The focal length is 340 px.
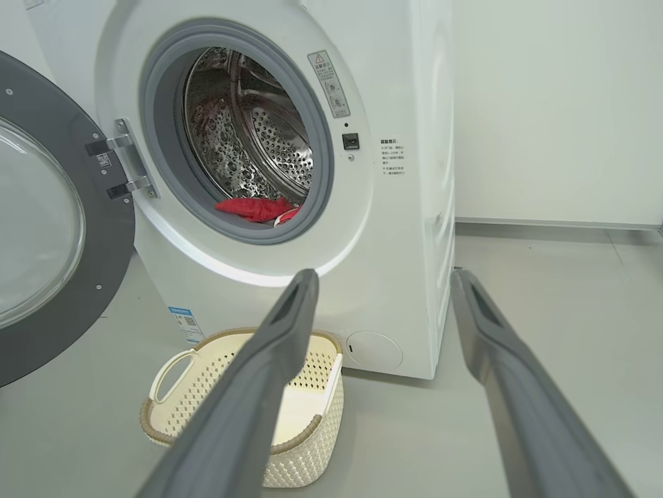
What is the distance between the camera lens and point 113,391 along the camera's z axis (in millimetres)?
808

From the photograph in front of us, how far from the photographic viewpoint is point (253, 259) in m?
0.65

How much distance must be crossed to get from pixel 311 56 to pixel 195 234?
39.6cm

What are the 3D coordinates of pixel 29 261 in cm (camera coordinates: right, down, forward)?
(-42.2, 1.8, 51.0)

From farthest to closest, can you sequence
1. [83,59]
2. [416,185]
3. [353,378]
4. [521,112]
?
[521,112], [353,378], [83,59], [416,185]

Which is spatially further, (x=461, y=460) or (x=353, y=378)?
(x=353, y=378)

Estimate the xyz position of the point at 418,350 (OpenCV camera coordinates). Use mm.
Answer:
(159, 186, 601)

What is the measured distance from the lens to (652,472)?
41.9 cm

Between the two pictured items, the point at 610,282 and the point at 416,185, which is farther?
the point at 610,282

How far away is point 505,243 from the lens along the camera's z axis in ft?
3.61

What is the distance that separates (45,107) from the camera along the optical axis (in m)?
0.52

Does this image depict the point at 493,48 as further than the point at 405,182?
Yes

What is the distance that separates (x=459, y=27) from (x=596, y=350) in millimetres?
817

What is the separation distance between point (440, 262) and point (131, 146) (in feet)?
1.94

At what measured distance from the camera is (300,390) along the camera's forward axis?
0.68m

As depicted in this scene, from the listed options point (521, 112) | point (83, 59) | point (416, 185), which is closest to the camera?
point (416, 185)

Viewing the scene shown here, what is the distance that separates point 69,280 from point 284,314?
58.8 cm

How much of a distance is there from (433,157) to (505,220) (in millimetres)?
684

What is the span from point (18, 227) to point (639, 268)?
134.1 centimetres

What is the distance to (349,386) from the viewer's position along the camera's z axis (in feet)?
2.27

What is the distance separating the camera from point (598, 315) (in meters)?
0.73

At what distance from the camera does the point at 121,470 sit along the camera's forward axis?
0.61 meters

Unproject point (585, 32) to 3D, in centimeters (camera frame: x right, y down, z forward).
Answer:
(58.3, -50.4, 73.8)
